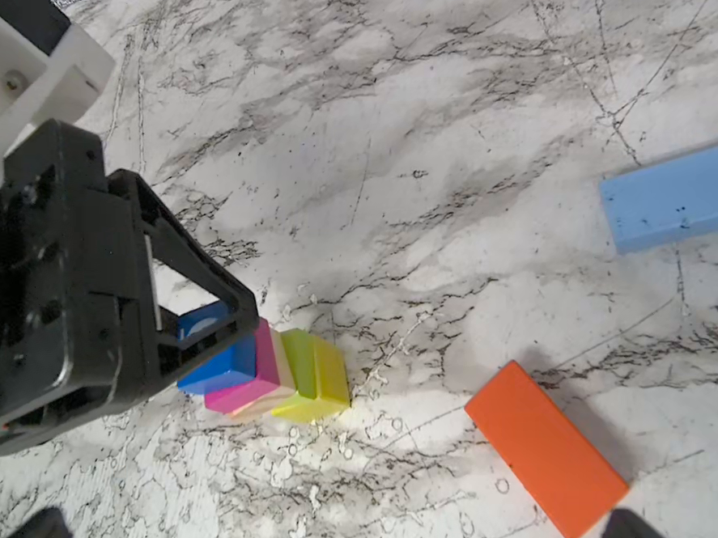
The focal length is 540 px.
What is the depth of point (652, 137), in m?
0.250
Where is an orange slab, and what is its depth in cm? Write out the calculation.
Location: (572, 482)
Edges: (516, 475), (573, 424)
Size in the image = sqrt((573 - 516)^2 + (475 - 424)^2) = 76 px
Actual size ≈ 2.9 cm
Depth = focal length * actual size / size in the image = 540 * 2.9 / 76 = 20.6 cm
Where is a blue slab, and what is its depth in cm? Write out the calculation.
Location: (712, 188)
Edges: (684, 155), (703, 233)
Size in the image = sqrt((703 - 684)^2 + (233 - 155)^2) = 80 px
Actual size ≈ 3.1 cm
Depth = focal length * actual size / size in the image = 540 * 3.1 / 80 = 20.9 cm
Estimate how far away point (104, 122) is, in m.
0.500
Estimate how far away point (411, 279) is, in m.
0.285
